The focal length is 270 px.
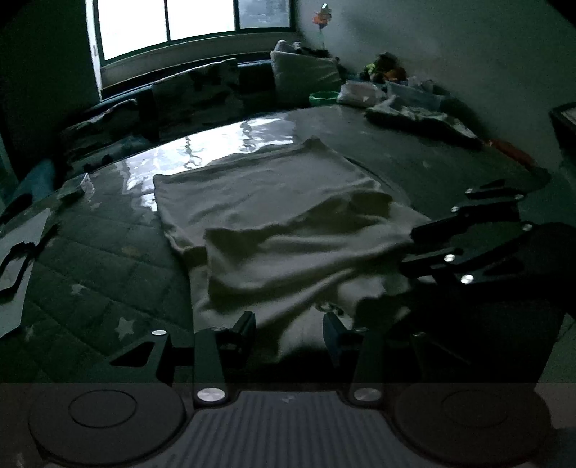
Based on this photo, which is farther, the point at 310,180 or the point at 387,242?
the point at 310,180

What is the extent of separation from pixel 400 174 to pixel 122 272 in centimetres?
39.8

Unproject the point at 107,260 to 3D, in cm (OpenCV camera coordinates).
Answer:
(-21.0, 0.9, 25.6)

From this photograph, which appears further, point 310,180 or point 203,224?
point 310,180

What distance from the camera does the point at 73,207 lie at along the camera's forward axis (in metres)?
0.345

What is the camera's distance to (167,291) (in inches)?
8.91

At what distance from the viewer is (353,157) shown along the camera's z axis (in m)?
0.414

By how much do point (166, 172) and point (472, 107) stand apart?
1820mm

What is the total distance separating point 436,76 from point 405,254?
74.27 inches

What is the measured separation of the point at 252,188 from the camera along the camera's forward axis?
0.347 meters

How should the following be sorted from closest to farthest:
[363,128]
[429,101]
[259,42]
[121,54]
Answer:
1. [363,128]
2. [429,101]
3. [121,54]
4. [259,42]

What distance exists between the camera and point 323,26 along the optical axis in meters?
1.675

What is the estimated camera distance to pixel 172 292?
22.5 centimetres

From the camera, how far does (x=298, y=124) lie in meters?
0.545

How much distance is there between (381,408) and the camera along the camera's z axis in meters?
0.055

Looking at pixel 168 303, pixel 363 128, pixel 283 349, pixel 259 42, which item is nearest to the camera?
pixel 283 349

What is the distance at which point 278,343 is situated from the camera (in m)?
0.178

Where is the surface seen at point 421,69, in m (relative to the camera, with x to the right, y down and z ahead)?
(0.943, -1.314, 1.403)

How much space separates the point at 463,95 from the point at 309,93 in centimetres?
111.6

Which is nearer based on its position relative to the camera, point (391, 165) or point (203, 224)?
point (203, 224)

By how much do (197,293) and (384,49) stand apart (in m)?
2.263

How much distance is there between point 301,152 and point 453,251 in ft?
1.061

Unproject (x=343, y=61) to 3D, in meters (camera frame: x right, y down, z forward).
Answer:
(0.491, -1.738, 1.928)
